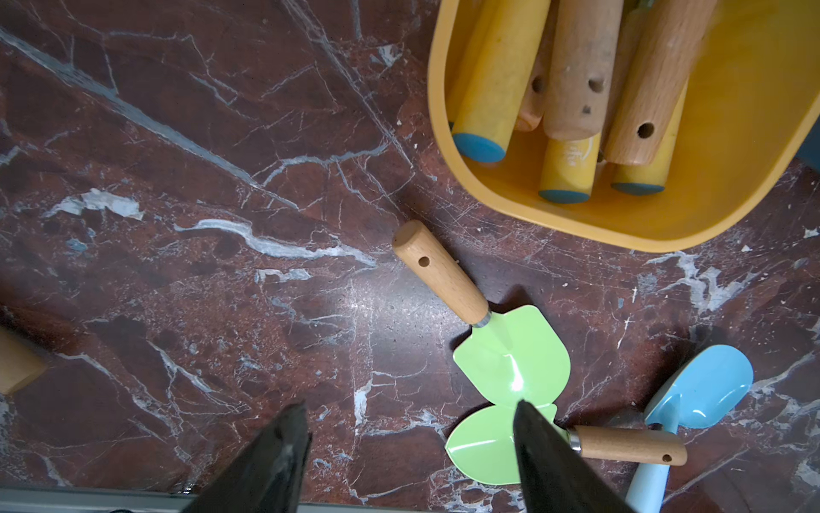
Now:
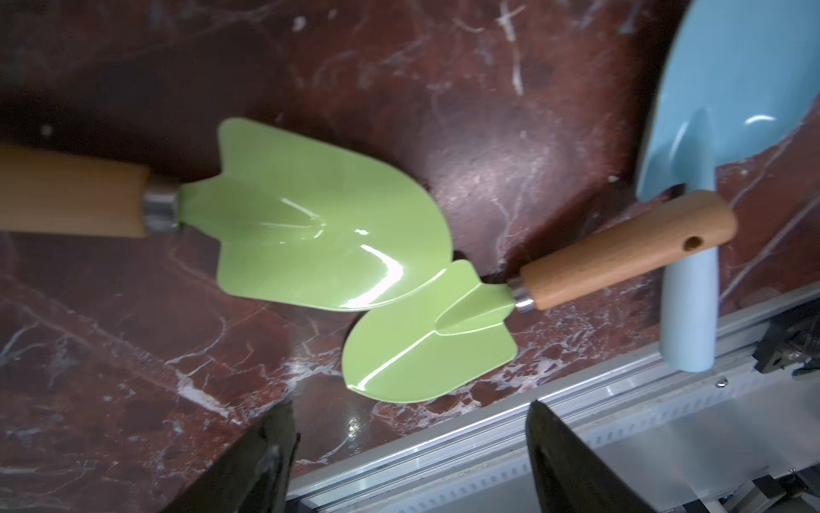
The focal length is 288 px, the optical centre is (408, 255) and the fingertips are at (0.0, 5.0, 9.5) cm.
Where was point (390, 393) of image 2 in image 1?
[463, 464]
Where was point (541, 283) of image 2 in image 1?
[589, 440]
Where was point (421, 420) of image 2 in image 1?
[449, 501]
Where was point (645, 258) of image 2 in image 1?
[644, 454]
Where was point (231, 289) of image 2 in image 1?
[455, 358]
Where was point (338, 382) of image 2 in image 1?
[435, 440]
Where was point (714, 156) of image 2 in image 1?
[679, 419]
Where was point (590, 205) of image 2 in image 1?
[618, 411]
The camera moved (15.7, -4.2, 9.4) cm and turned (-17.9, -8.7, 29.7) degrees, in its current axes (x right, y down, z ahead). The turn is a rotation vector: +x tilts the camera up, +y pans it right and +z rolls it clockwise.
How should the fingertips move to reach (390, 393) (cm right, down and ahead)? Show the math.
Same point in image 1: (463, 464)
Lens distortion: small
Without the rotation = (463, 464) rotated by (17.9, 8.7, -29.7) degrees = (567, 302)
Parallax in x = 567 − 390 = 177 px
Pixels from centre = 567 − 408 = 159 px
Depth = (focal length × move right − pixels from centre × move ahead) / parallax = (288 × 15.7 − 159 × 9.4) / 177 = (4521.6 − 1494.6) / 177 = 3027 / 177 = 17.1 cm
Right of the camera ≈ -1.1 cm
Down from the camera ≈ 7.7 cm
From the fingertips = (right, down, depth) − fingertips = (-1.1, 7.7, 17.1) − (0.0, 5.0, 9.5) = (-1.1, 2.7, 7.6) cm
Is that point where the fingertips would close? no
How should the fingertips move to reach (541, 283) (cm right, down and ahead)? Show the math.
Same point in image 1: (589, 440)
Lens distortion: small
Without the rotation = (589, 440) rotated by (17.9, 8.7, -29.7) degrees = (685, 227)
Parallax in x = 685 − 541 = 144 px
Pixels from centre = 685 − 408 = 277 px
Depth = (focal length × move right − pixels from centre × move ahead) / parallax = (288 × 15.7 − 277 × 9.4) / 144 = (4521.6 − 2603.8) / 144 = 1917.8 / 144 = 13.3 cm
Right of the camera = (x − centre x) × depth / focal length = (541 − 408) × 13.3 / 288 = 6.1 cm
Down from the camera = (y − centre y) × depth / focal length = (283 − 255) × 13.3 / 288 = 1.3 cm
From the fingertips = (right, down, depth) − fingertips = (6.1, 1.3, 13.3) − (0.0, 5.0, 9.5) = (6.1, -3.7, 3.8) cm
Is that point where the fingertips would close? no
